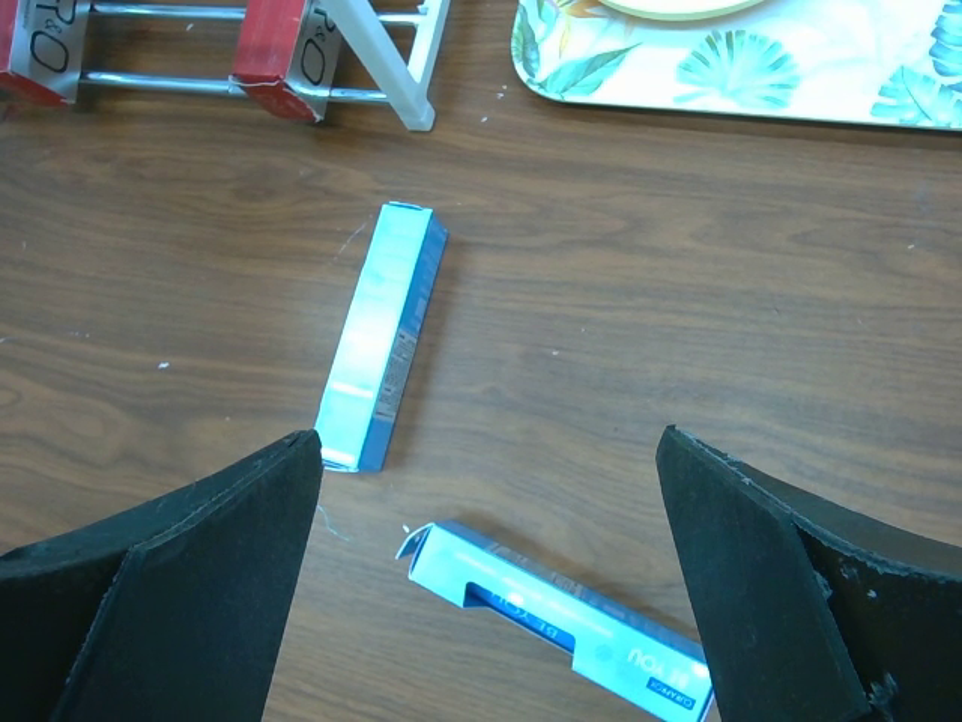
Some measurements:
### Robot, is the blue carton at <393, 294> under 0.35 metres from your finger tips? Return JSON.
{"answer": true}

